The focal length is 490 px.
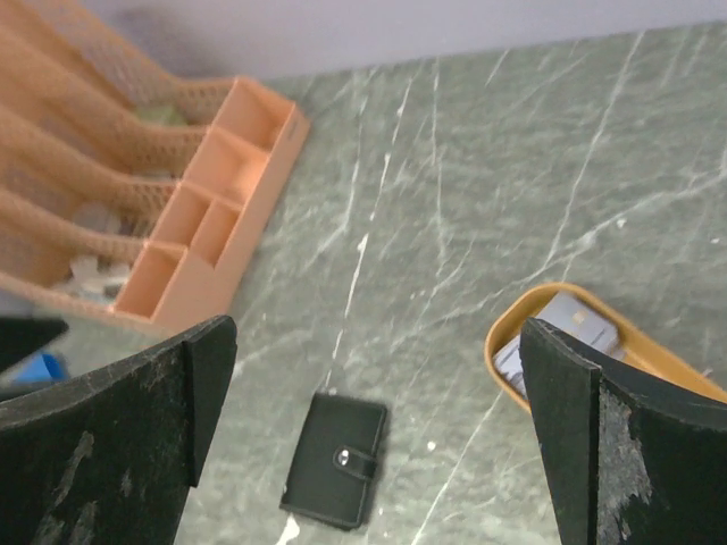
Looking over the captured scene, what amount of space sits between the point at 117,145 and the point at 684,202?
70.5 centimetres

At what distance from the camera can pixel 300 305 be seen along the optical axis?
0.54 meters

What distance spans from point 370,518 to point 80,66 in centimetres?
66.7

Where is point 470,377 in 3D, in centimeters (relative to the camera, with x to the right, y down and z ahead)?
(9.6, 9.3, 43.4)

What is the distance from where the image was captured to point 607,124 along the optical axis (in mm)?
494

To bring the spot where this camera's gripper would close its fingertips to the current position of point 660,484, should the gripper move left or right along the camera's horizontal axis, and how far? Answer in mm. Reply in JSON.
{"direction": "right", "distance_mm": 40}

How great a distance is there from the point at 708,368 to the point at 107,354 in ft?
2.10

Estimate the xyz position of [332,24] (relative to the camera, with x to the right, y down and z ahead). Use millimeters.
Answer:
(-40, -328, 650)

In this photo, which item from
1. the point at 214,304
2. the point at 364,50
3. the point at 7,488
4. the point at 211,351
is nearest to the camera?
the point at 7,488

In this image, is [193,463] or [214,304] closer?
[193,463]

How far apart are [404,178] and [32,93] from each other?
486 mm

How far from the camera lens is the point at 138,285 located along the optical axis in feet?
1.80

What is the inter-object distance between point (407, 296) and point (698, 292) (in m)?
0.26

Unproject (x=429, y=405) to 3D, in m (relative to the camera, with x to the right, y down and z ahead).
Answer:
(0.060, 0.119, 0.437)

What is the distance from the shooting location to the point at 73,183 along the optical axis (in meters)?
0.68

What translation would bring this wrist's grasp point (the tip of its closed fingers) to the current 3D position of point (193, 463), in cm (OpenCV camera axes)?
(-4.7, 3.1, -2.0)

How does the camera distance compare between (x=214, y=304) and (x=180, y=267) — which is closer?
(x=180, y=267)

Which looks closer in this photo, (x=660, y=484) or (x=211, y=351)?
(x=660, y=484)

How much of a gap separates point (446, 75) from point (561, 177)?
22.3 centimetres

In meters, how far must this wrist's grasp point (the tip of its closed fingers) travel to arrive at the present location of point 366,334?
0.35

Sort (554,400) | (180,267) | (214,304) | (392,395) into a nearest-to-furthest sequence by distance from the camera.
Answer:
(554,400) < (392,395) < (180,267) < (214,304)

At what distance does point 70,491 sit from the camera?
0.08m

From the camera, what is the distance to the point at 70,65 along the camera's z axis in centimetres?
66.5

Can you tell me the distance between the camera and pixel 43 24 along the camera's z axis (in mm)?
641

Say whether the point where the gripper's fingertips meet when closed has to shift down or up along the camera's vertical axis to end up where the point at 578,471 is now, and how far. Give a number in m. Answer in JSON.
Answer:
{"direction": "down", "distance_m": 0.024}

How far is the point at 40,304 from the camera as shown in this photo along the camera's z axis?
72.2 cm

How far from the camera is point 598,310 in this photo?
0.38 metres
